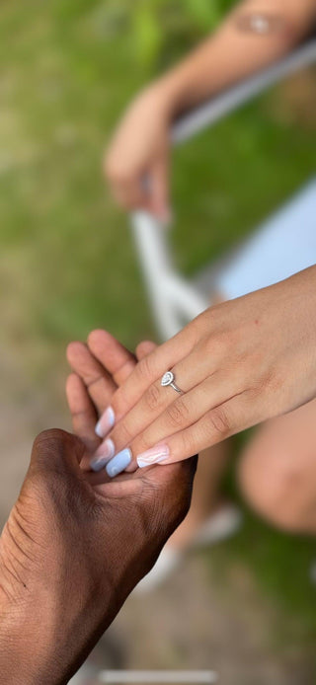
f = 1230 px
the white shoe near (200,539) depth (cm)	196
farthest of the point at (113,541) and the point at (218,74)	point at (218,74)
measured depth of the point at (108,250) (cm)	237
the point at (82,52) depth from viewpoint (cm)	252
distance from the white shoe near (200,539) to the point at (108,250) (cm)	66
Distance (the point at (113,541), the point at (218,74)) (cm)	74
